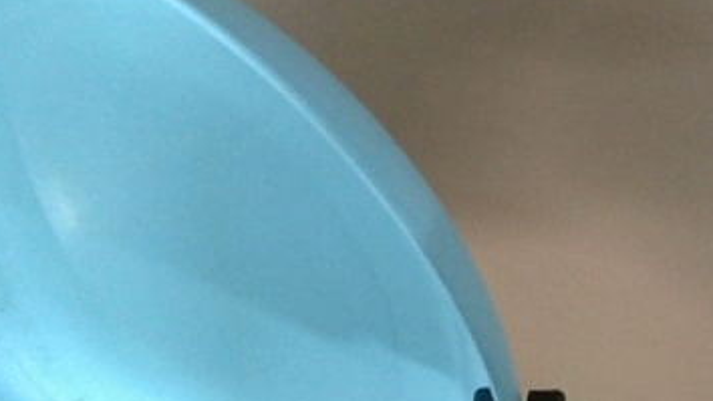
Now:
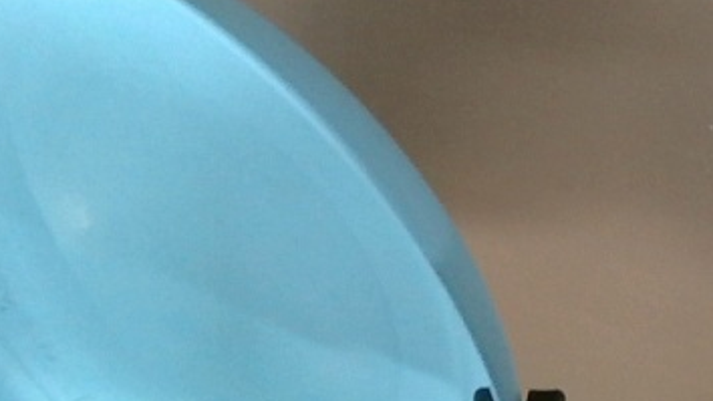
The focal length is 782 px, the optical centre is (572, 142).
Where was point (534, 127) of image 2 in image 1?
[530, 144]
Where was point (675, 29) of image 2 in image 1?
[687, 42]
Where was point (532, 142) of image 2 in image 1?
[527, 159]
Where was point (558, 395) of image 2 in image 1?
on the gripper
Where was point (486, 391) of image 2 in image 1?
on the gripper
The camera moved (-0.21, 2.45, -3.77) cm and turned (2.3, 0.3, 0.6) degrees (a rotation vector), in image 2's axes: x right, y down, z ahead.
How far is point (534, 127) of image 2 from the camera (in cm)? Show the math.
Same point in image 1: (530, 144)
Lens distortion: small
Without the rotation = (530, 144) rotated by (-2.3, -0.3, -0.6) degrees = (526, 176)
Shift in y = 176 - 127 = 49 px
Pixels from centre = 176 - 142 = 34 px
Depth = (focal length × move down - pixels from centre × move ahead) / shift = (782 × 2.45 - 34 × (-3.77)) / 49 = (1915.9 - (-128.18)) / 49 = 2044.08 / 49 = 41.7 cm
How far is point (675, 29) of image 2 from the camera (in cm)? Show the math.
Same point in image 1: (687, 42)
Lens distortion: small
Without the rotation = (687, 42) rotated by (-2.3, -0.3, -0.6) degrees = (681, 73)
Shift in y = 73 - 29 = 44 px
Pixels from centre = 73 - 142 = -69 px
Depth = (focal length × move down - pixels from centre × move ahead) / shift = (782 × 2.45 - (-69) × (-3.77)) / 44 = (1915.9 - 260.13) / 44 = 1655.77 / 44 = 37.6 cm
